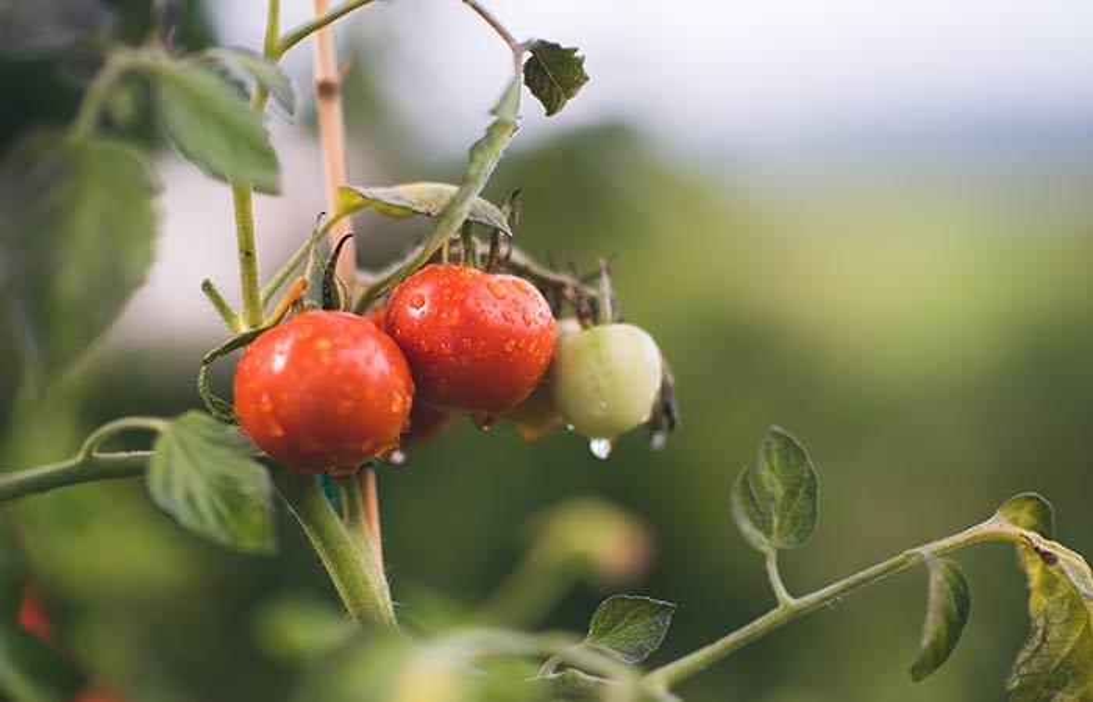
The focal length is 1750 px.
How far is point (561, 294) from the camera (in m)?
0.47
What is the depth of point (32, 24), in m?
0.34
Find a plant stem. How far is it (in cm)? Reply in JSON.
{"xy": [823, 599], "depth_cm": 36.9}
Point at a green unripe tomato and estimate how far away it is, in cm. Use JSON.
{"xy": [606, 379], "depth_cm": 43.2}
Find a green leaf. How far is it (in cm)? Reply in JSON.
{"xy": [462, 195], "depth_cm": 35.9}
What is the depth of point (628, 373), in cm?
43.8
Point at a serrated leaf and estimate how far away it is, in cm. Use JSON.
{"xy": [417, 202], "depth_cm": 38.4}
